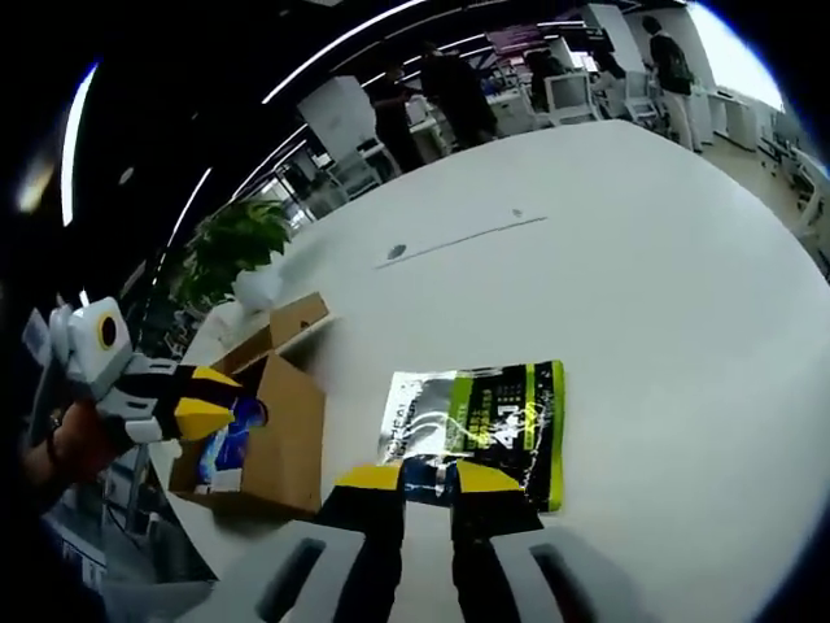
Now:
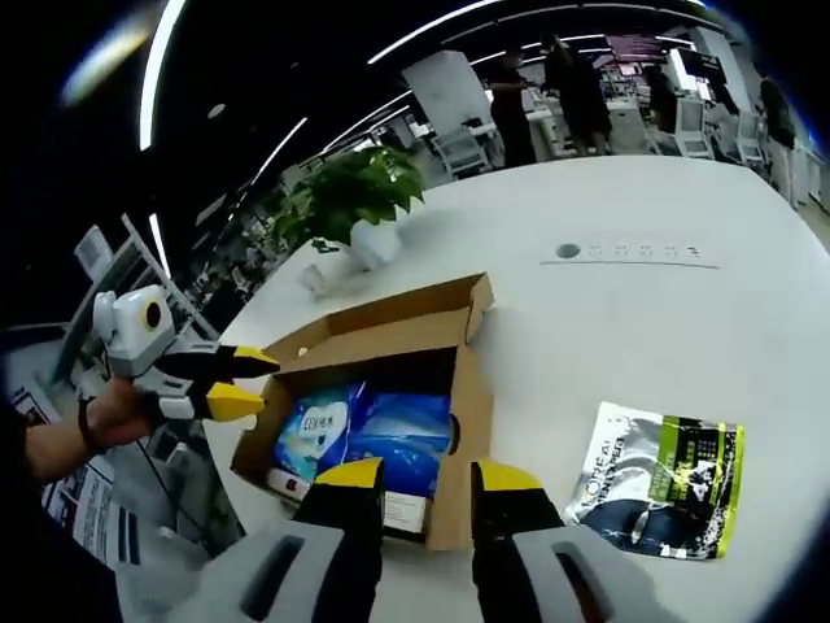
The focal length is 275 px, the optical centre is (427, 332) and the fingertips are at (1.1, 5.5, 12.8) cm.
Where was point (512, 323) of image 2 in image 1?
[344, 327]
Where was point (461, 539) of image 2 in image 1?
[284, 498]
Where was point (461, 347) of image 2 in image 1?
[270, 356]
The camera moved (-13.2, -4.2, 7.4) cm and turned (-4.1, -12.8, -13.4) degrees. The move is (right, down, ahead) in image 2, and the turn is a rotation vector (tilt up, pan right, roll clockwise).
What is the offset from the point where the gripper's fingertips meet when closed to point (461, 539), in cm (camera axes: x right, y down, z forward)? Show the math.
Same point in image 1: (284, 498)
Lens distortion: too large to triangulate
Estimated depth ≈ 14.5 cm
Right of the camera ≈ 2.2 cm
Down from the camera ≈ 13.8 cm
From the fingertips = (right, down, depth) - fingertips = (2.2, 13.8, 14.5) - (1.1, 5.5, 12.8) = (1.1, 8.3, 1.7) cm
Would the fingertips close on that exact spot? no
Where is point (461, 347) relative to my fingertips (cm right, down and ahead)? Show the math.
Same point in image 1: (270, 356)
Lens distortion: too large to triangulate
Estimated depth ≈ 21.5 cm
Right of the camera = (x - centre x) · depth / focal length = (461 - 427) · 21.5 / 275 = 2.7 cm
Down from the camera = (y - centre y) · depth / focal length = (347 - 332) · 21.5 / 275 = 1.2 cm
From the fingertips = (right, down, depth) - fingertips = (2.7, 1.2, 21.5) - (1.1, 5.5, 12.8) = (1.6, -4.3, 8.7) cm
Would the fingertips close on that exact spot? no
